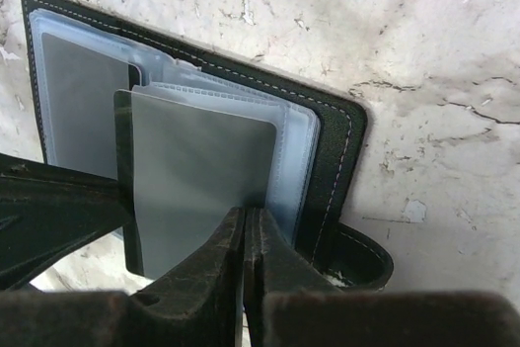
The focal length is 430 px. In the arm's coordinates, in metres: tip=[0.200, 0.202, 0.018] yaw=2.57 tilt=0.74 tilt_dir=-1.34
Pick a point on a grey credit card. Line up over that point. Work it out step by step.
Grey credit card: pixel (194, 167)
Spot straight below the gripper: (264, 204)
Error right in the picture ~ -0.023 m
Error up in the picture ~ 0.014 m
Picture right, in the arm's axes = (cos(yaw), sin(yaw)) = (cos(2.57), sin(2.57)) = (-0.841, 0.541)
Picture up, in the arm's axes = (-sin(yaw), cos(yaw)) = (-0.541, -0.841)
Move = error right * picture right + error up * picture up = -0.023 * (-0.841, 0.541) + 0.014 * (-0.541, -0.841) = (0.012, -0.024) m
Target = tip + move = (0.200, 0.202) + (0.012, -0.024) = (0.212, 0.178) m
Distance to move = sqrt(0.012**2 + (-0.024)**2) = 0.027 m
Lined up already (within 0.02 m)? 0.027 >= 0.02, so no
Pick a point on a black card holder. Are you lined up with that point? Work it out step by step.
Black card holder: pixel (343, 253)
Spot straight below the gripper: (264, 204)
Error right in the picture ~ 0.032 m
Error up in the picture ~ -0.009 m
Picture right, in the arm's axes = (cos(yaw), sin(yaw)) = (cos(2.57), sin(2.57)) = (-0.841, 0.541)
Picture up, in the arm's axes = (-sin(yaw), cos(yaw)) = (-0.541, -0.841)
Move = error right * picture right + error up * picture up = 0.032 * (-0.841, 0.541) + (-0.009) * (-0.541, -0.841) = (-0.022, 0.025) m
Target = tip + move = (0.200, 0.202) + (-0.022, 0.025) = (0.178, 0.227) m
Distance to move = sqrt((-0.022)**2 + 0.025**2) = 0.033 m
Lined up (within 0.02 m)? 0.033 >= 0.02, so no
